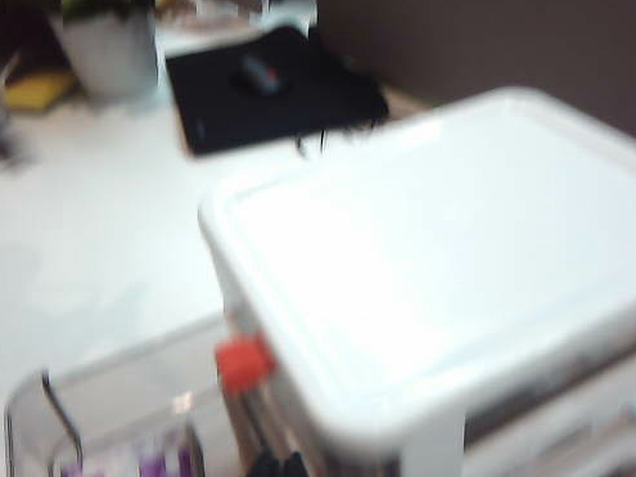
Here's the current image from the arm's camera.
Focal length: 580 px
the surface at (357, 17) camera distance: 90 cm.
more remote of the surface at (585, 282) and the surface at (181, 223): The surface at (181, 223).
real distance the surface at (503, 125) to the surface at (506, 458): 15 cm.
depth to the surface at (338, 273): 20 cm.
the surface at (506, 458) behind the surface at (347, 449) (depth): 4 cm.
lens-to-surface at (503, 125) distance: 27 cm.
